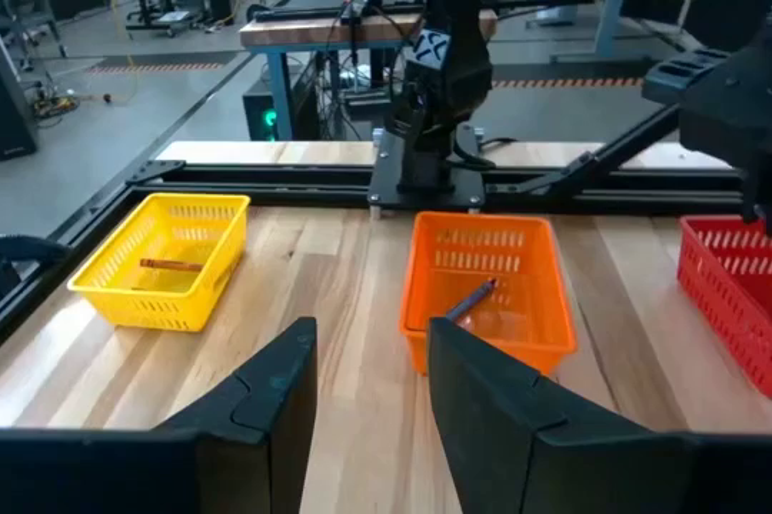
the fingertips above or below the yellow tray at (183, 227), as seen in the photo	below
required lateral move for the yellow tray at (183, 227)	left
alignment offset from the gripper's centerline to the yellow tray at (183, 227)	6.9 inches left; 3.2 inches down
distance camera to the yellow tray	19.6 inches
